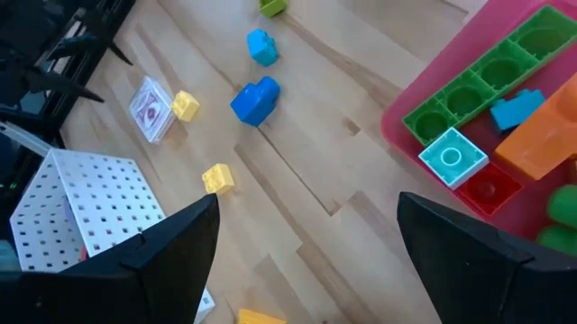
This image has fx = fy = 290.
**How wide is the lighter blue block at x=452, y=157 where the fingers would close on it?
A) 0.024 m B) 0.034 m C) 0.017 m**
B

**Which of the two, the long green block at x=545, y=34 or the orange block at x=539, y=145, is further from the camera?
A) the long green block B) the orange block**
A

**what is distance of the pink tray at x=519, y=217 to the camera
A) 0.110 m B) 0.229 m C) 0.159 m**
B

